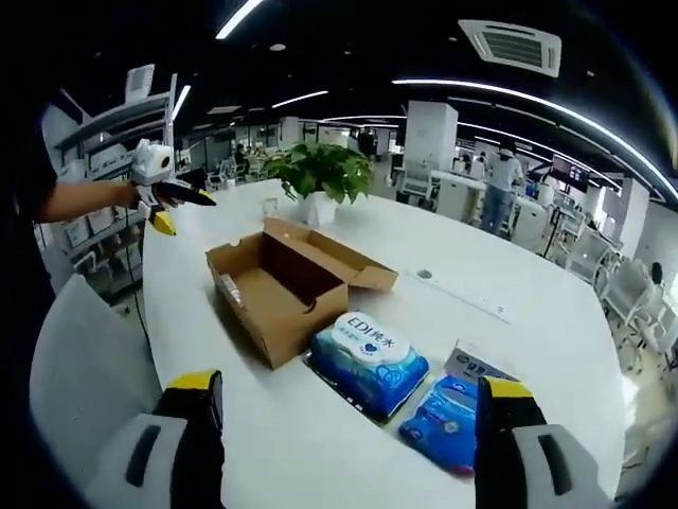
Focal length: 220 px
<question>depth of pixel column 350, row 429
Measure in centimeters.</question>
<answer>approx. 23.0 cm</answer>
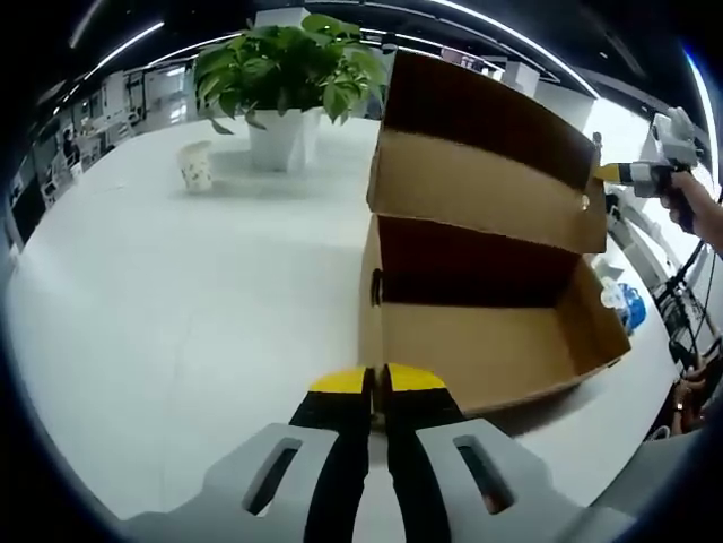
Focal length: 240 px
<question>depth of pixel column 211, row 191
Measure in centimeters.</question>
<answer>approx. 34.5 cm</answer>
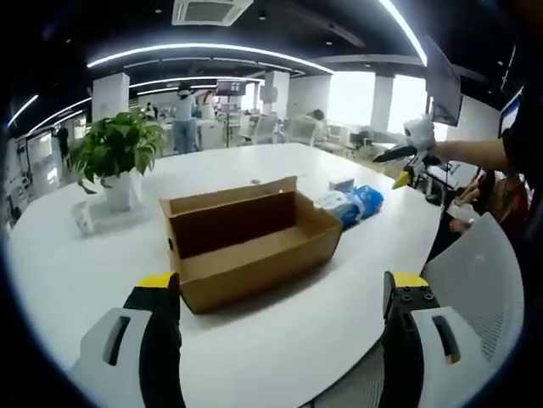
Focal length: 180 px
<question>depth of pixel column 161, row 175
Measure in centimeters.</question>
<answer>approx. 67.2 cm</answer>
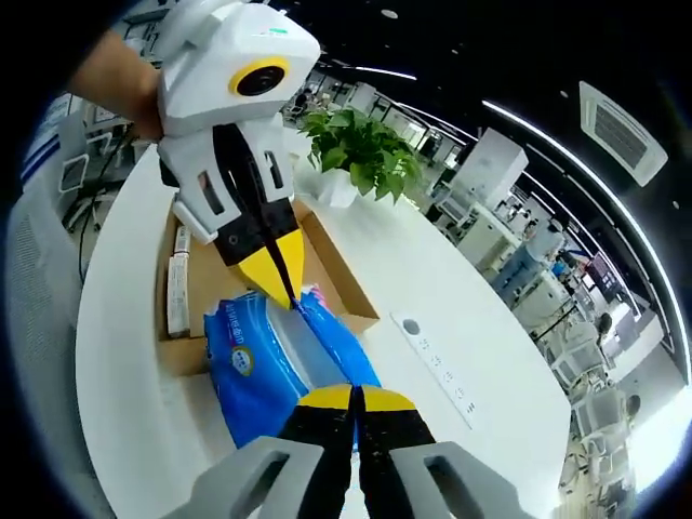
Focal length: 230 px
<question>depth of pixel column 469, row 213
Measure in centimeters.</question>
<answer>approx. 279.8 cm</answer>
